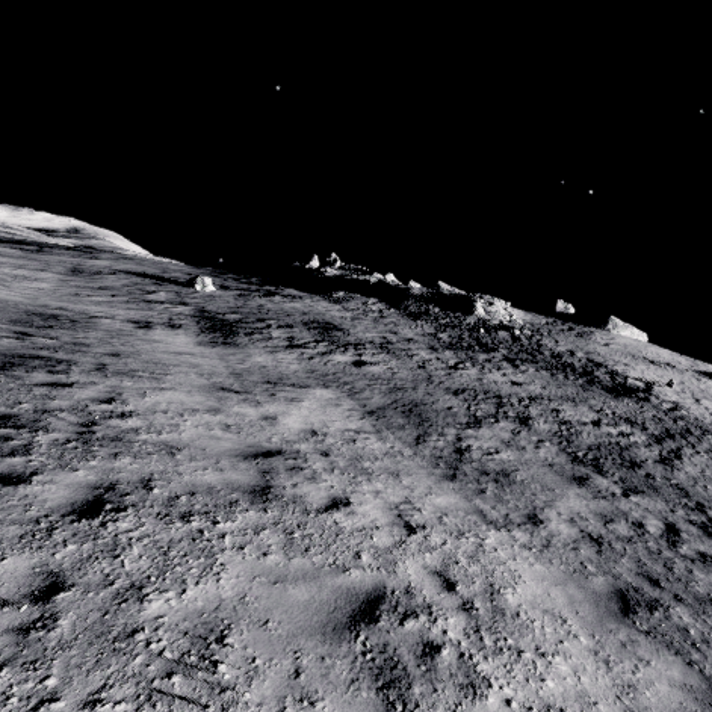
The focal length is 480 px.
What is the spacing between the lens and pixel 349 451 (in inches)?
398

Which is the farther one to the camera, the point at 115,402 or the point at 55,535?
the point at 115,402

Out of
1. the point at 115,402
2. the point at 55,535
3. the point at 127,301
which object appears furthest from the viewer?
the point at 127,301

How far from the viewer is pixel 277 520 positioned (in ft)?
19.6

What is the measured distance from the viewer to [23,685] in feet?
9.78

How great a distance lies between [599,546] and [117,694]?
317 inches

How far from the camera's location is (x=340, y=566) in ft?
17.5

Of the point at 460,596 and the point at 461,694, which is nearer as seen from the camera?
the point at 461,694

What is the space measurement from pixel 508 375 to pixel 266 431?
18.0m

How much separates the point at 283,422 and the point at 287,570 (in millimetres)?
5810

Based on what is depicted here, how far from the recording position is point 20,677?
3.03 m

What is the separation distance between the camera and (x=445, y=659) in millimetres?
4275

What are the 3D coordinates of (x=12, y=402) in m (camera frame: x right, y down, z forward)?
(-5.33, 0.75, 7.45)

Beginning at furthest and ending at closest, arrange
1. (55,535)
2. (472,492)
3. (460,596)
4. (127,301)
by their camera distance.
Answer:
(127,301)
(472,492)
(460,596)
(55,535)

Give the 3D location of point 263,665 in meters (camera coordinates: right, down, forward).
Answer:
(-0.72, 2.43, 3.66)

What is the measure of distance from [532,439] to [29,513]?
13.5m

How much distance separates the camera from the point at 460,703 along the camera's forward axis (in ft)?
12.5

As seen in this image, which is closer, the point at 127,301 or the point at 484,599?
the point at 484,599

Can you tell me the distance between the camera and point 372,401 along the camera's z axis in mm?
15401

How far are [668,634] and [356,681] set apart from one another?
4.69 m

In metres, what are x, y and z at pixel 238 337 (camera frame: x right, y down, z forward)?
(-5.03, -0.71, 20.70)

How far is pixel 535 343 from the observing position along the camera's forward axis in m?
40.1

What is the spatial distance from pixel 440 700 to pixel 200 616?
2105mm
